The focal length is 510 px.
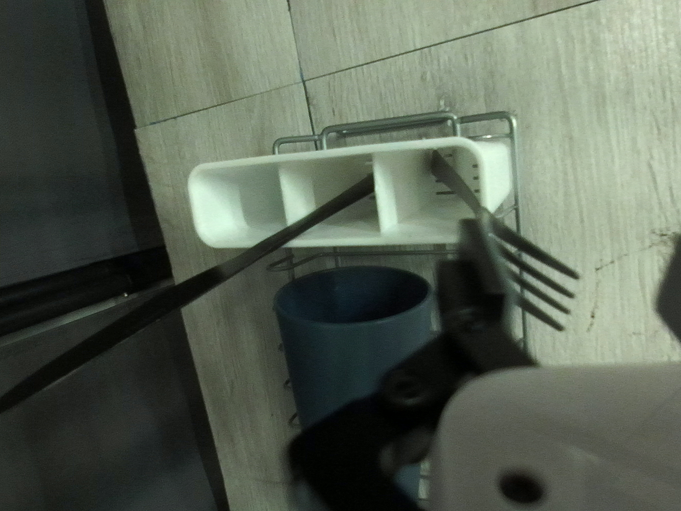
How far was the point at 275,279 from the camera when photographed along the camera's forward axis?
38.6 centimetres

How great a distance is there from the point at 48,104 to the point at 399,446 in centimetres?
47.4

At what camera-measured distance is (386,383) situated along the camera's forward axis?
0.101m

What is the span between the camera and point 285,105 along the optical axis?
13.74 inches

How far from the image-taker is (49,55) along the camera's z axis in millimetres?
457

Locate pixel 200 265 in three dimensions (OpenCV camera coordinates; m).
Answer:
(-0.111, 0.008, 0.415)

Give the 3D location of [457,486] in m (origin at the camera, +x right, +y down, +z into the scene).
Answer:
(0.015, 0.030, 0.066)

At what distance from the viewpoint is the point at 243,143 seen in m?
0.370

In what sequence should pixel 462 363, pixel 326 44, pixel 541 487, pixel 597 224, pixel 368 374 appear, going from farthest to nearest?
pixel 326 44, pixel 597 224, pixel 368 374, pixel 462 363, pixel 541 487

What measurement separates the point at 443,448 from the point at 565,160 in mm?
247

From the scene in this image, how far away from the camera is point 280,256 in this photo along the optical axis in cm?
37.7

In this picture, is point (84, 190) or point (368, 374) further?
point (84, 190)

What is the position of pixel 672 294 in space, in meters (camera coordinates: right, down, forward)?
(0.099, 0.011, 0.145)

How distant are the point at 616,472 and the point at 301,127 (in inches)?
12.30

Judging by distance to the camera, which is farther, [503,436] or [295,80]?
[295,80]

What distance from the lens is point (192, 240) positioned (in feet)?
1.351

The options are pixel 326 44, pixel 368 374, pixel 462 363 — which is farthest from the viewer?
pixel 326 44

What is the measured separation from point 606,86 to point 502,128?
0.188ft

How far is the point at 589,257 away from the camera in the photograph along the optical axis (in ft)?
0.927

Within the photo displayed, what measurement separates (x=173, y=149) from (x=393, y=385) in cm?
34.6

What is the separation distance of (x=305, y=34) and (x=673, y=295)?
0.892 feet

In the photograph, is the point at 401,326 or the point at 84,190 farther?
the point at 84,190

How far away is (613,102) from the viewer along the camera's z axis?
10.26 inches
